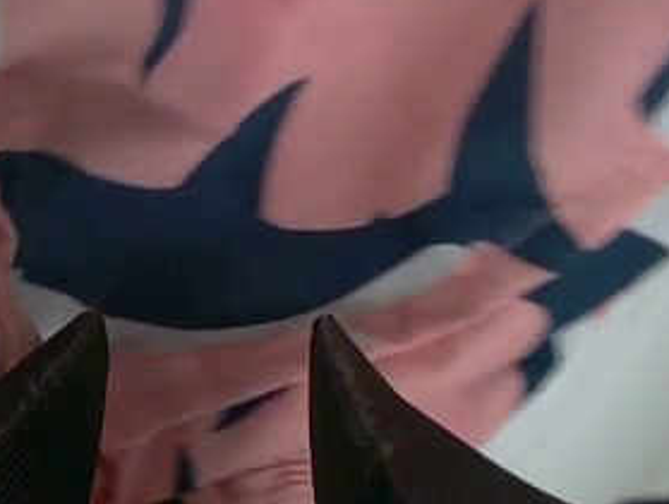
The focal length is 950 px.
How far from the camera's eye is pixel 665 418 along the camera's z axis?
391 millimetres

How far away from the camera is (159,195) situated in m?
0.154

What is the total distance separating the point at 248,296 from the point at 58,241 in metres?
0.038

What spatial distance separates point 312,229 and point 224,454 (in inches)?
1.75

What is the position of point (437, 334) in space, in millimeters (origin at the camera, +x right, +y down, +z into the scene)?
(20, 16, 188)

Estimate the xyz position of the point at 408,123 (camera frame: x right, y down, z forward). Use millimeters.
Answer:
(13, -24, 174)

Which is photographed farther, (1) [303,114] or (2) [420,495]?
(1) [303,114]

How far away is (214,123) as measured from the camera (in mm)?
156

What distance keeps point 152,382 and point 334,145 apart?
0.173 feet

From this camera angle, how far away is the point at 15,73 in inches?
5.22

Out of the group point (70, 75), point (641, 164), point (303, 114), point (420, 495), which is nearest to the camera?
point (420, 495)

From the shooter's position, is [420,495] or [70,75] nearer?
[420,495]

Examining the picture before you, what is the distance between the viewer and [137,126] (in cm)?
14.8

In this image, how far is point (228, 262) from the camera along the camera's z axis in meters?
0.166

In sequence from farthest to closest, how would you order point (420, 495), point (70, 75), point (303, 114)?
point (303, 114), point (70, 75), point (420, 495)

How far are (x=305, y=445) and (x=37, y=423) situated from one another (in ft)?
0.289

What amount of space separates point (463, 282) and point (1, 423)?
0.360ft

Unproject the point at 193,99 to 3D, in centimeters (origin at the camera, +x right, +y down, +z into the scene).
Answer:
(-2.3, -2.5, 15.2)

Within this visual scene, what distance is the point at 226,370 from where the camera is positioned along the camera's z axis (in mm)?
170

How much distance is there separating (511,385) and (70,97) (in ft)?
0.372

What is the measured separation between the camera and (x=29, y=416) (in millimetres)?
98

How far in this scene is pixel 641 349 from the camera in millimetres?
372
